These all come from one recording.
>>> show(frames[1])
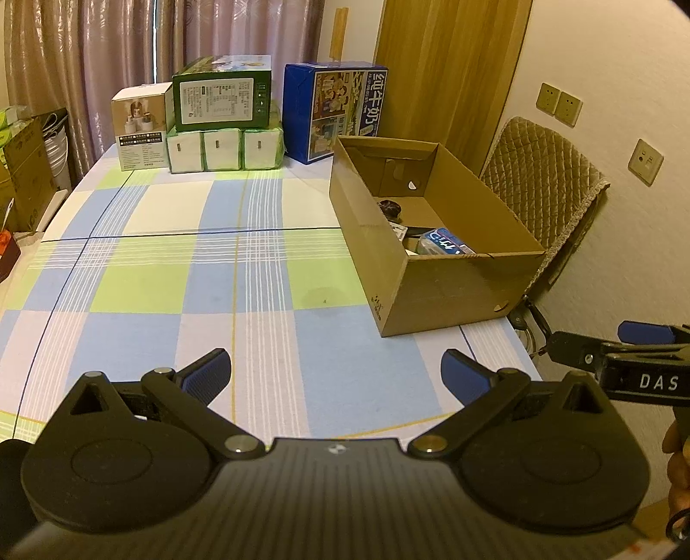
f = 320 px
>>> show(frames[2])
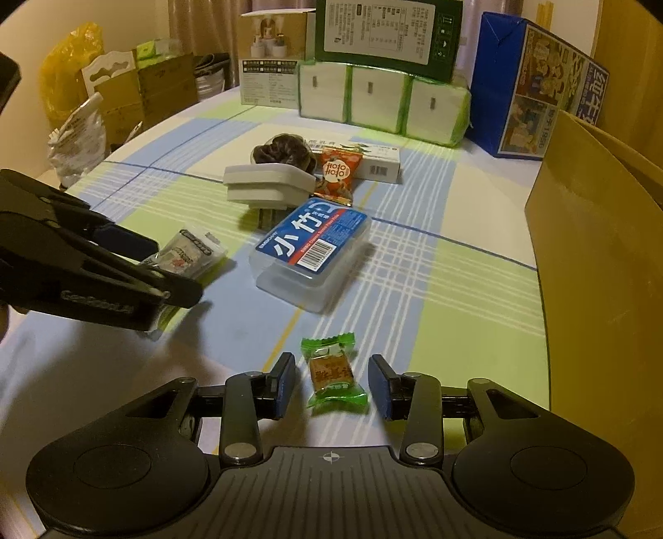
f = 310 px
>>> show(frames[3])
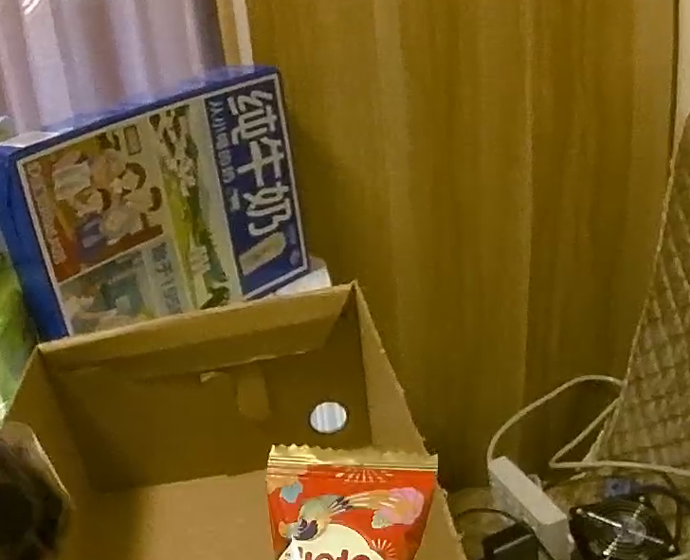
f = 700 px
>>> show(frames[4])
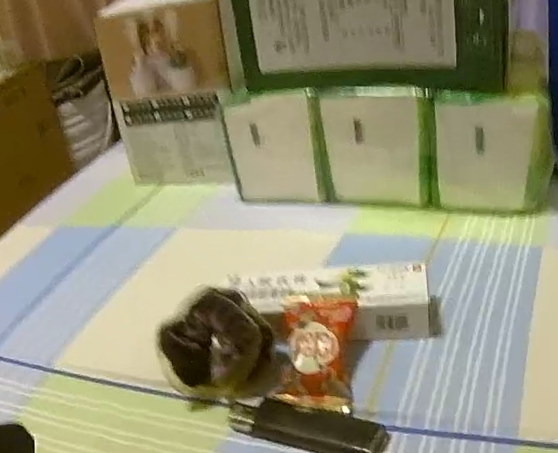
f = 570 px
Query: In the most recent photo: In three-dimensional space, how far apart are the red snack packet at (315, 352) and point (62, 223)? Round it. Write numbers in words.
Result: Thirty-six centimetres.
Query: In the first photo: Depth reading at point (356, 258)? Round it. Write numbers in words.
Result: Forty-eight centimetres.
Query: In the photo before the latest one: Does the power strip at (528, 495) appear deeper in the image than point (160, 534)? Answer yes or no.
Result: Yes.
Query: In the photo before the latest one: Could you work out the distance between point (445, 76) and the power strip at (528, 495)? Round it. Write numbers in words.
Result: Forty-eight centimetres.
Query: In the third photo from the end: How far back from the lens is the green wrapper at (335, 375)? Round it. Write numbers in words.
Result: Fifteen centimetres.
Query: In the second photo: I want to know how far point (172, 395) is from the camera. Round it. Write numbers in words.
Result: Eight centimetres.
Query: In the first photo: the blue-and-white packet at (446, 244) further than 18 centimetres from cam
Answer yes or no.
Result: Yes.
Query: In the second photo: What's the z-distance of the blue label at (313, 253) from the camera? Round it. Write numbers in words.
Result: Nineteen centimetres.
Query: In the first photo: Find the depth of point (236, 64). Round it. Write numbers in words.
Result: Fifty-five centimetres.
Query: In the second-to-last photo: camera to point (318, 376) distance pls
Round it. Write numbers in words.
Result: Forty-six centimetres.
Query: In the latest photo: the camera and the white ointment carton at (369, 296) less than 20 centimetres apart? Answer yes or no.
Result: No.
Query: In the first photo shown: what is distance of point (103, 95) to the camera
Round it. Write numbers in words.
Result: One hundred thirteen centimetres.
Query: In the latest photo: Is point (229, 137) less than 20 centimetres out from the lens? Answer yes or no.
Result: No.
